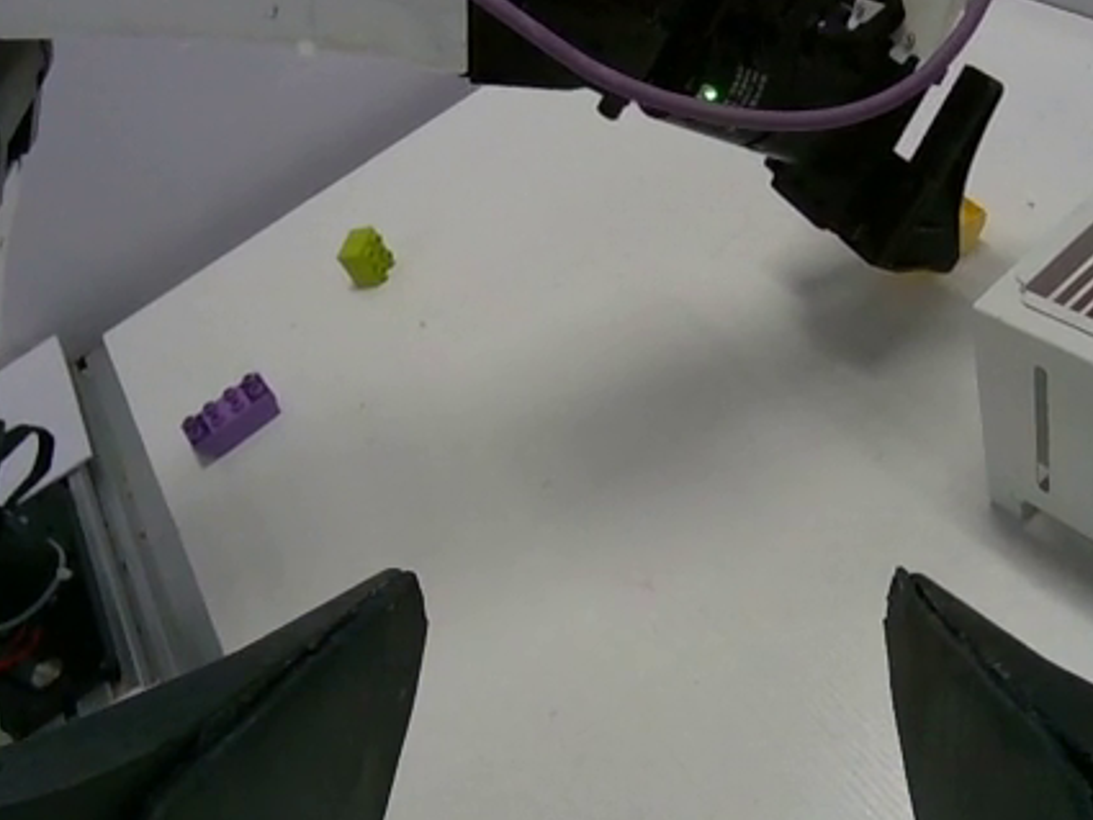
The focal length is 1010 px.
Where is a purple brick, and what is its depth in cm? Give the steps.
Position in the image: (248, 407)
Opposite edges: (193, 448), (269, 390)
Size in the image = sqrt((269 - 193)^2 + (448 - 390)^2) = 96 px
True size: about 6.2 cm
Depth = focal length * true size / size in the image = 1010 * 6.2 / 96 = 65.2 cm
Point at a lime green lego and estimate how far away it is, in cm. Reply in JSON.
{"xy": [369, 260], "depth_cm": 74.1}
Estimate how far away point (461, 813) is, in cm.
46.8
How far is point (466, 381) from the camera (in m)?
0.655
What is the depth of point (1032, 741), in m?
0.087
